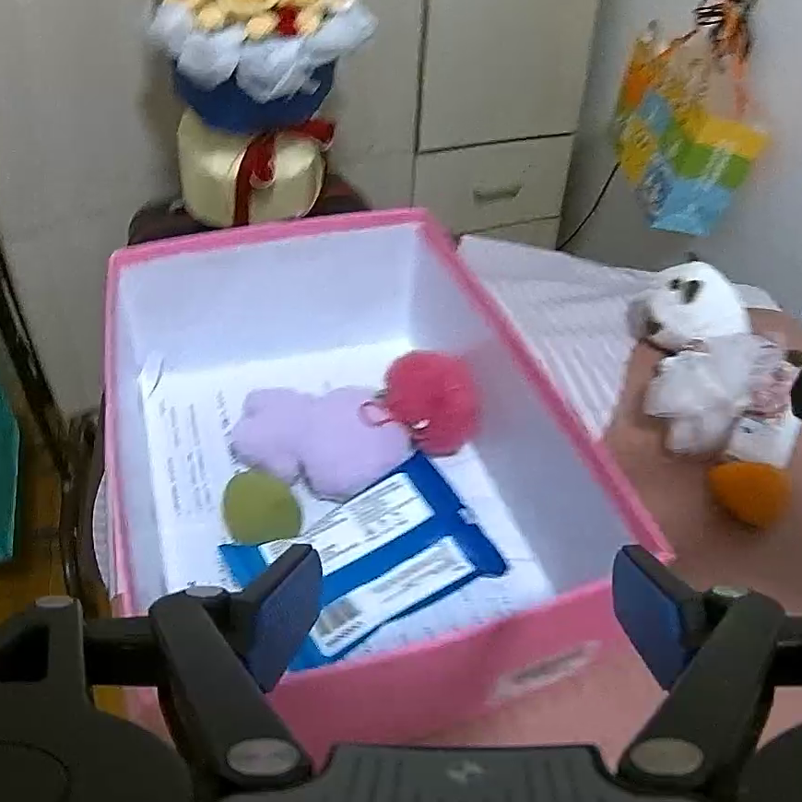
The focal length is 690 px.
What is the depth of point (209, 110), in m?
0.683
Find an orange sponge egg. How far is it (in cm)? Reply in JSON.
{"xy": [752, 491], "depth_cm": 39.3}
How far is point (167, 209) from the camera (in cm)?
87.5
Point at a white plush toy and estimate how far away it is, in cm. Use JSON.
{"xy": [690, 304], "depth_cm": 48.7}
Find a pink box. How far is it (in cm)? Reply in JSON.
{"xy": [306, 304], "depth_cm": 44.2}
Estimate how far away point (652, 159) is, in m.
0.923
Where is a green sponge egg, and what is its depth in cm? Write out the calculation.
Location: (260, 509)
Edges: (222, 513), (296, 499)
Apparent span = √((296 - 222)² + (513 - 499)²) = 75 px
Real span ≈ 3.9 cm
Distance from the camera = focal length · real span / apparent span = 690 · 3.9 / 75 = 35.9 cm
